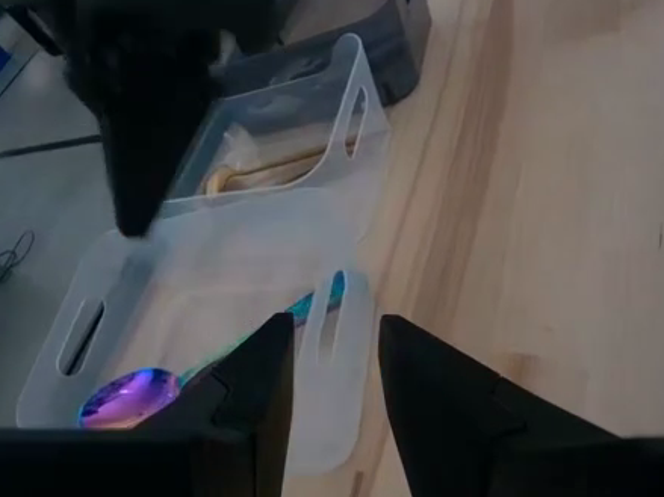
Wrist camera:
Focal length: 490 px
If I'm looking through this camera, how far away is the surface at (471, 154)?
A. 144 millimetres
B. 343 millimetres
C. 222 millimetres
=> B.
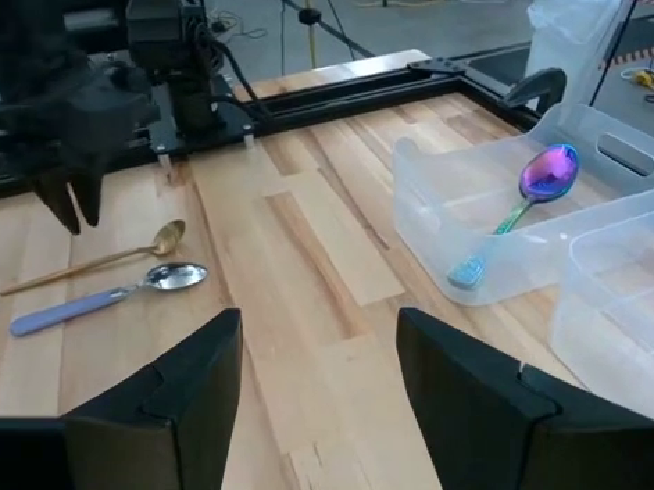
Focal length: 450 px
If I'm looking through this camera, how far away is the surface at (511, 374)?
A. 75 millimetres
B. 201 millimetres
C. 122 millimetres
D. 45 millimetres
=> A.
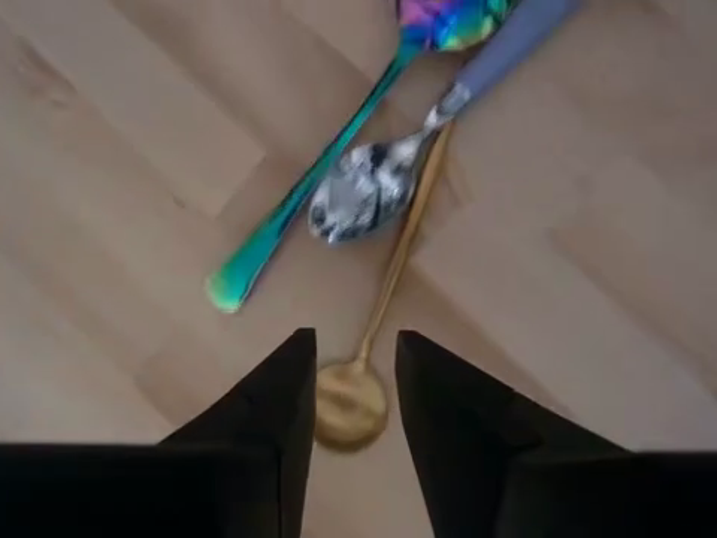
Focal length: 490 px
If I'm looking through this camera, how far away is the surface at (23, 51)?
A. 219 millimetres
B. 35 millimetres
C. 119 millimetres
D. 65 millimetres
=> A.
